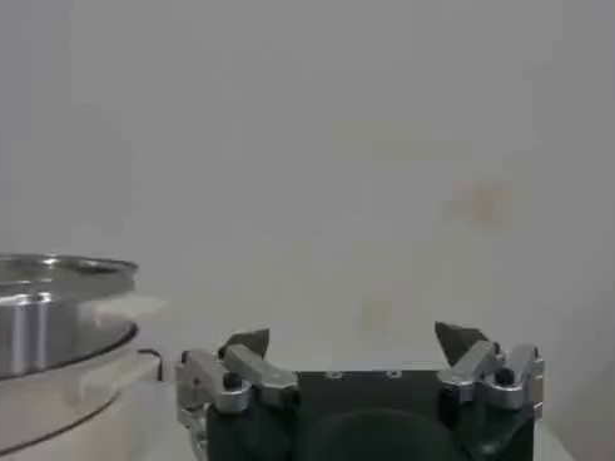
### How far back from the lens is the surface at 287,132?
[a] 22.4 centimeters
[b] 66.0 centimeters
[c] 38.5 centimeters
b

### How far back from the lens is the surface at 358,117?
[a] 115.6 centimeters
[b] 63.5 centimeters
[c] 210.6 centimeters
b

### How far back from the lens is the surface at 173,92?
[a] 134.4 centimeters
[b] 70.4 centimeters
b

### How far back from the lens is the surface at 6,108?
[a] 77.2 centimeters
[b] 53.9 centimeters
a

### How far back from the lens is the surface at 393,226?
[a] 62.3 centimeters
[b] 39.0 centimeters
a

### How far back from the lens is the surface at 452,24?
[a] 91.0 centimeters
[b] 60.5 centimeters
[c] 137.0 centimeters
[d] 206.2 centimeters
b

